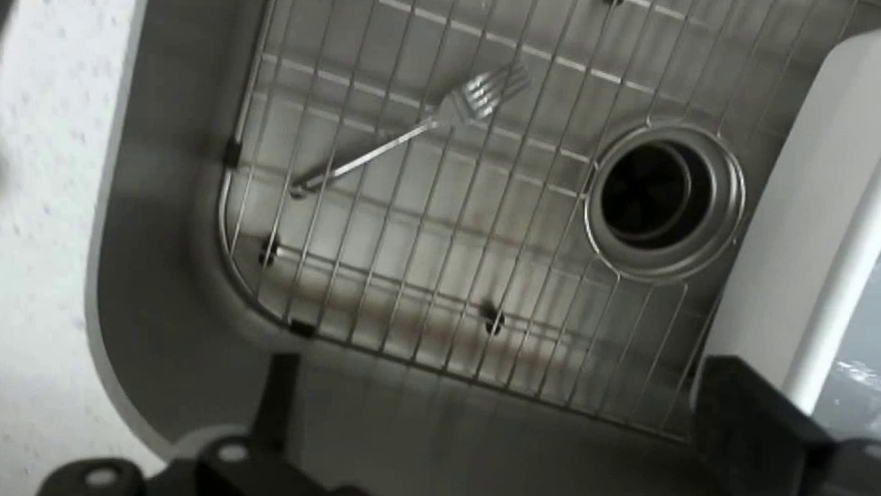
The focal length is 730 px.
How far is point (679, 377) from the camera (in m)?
0.61
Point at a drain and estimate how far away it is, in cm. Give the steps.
Pixel: (667, 185)
Edges: (665, 125), (665, 279)
Size in pixels = 279 - 125 = 154 px
True size ≈ 12.2 cm
Distance from the camera = focal length × true size / size in pixels = 730 × 12.2 / 154 = 57.8 cm
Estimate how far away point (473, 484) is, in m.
0.47
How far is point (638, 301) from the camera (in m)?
0.59
